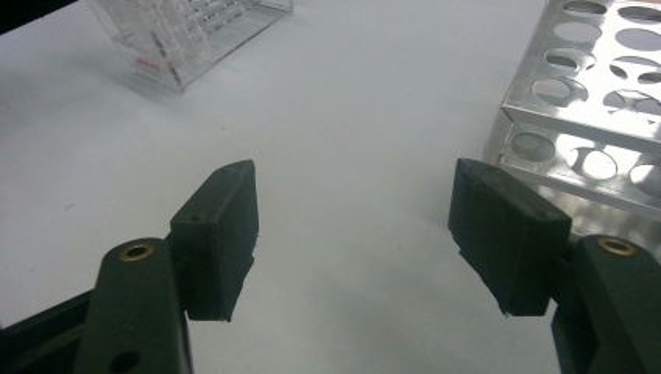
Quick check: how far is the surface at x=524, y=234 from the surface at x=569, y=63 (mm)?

110mm.

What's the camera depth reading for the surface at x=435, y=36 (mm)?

299mm.

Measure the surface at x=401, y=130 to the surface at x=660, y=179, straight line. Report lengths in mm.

133mm.

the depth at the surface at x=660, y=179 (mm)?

131mm.

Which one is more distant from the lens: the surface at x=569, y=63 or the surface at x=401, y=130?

The surface at x=401, y=130.

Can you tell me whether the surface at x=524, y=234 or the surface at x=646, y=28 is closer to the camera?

The surface at x=524, y=234.

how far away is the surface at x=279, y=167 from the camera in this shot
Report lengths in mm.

222mm.

